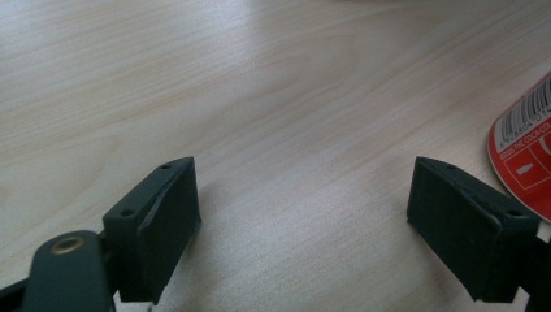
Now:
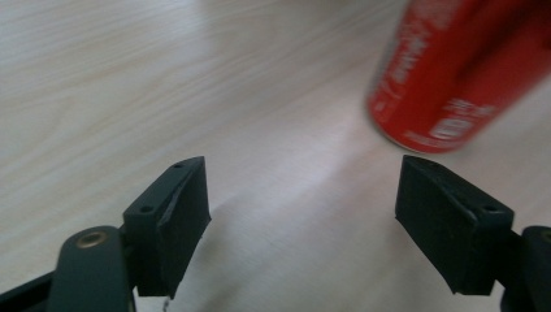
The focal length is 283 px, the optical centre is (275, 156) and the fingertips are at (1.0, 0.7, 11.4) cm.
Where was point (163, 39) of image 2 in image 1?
[224, 63]
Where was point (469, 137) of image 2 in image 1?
out of view
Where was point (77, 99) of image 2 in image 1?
[124, 138]
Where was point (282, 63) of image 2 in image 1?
[370, 96]
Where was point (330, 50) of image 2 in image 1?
[428, 80]
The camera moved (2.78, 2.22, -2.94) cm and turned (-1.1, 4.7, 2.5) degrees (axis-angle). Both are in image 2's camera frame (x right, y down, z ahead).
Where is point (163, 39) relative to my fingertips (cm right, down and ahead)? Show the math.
Match in image 1: (224, 63)
Lens distortion: small
Corrected for the turn = (224, 63) rotated by (1.1, -4.7, -2.5) degrees = (195, 58)
Disparity in x = 195 - 163 = 32 px
Pixels from centre = 195 - 275 = -80 px
Depth = (focal length * move right - pixels from centre * move ahead) / disparity = (283 * 2.78 - (-80) * (-2.94)) / 32 = (786.74 - 235.2) / 32 = 551.54 / 32 = 17.2 cm
Right of the camera = (x - centre x) * depth / focal length = (163 - 275) * 17.2 / 283 = -6.8 cm
Down from the camera = (y - centre y) * depth / focal length = (39 - 156) * 17.2 / 283 = -7.1 cm
From the fingertips = (right, down, depth) - fingertips = (-6.8, -7.1, 17.2) - (1.0, 0.7, 11.4) = (-7.8, -7.8, 5.8) cm
Between the fingers? no
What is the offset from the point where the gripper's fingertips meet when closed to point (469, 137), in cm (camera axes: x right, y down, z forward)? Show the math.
Match in image 1: out of view, so can't triangulate
Depth ≈ 12.5 cm
Right of the camera = (x - centre x) * depth / focal length = (469 - 275) * 12.5 / 283 = 8.6 cm
Down from the camera = (y - centre y) * depth / focal length = (137 - 156) * 12.5 / 283 = -0.8 cm
From the fingertips = (right, down, depth) - fingertips = (8.6, -0.8, 12.5) - (1.0, 0.7, 11.4) = (7.6, -1.5, 1.1) cm
Between the fingers? no
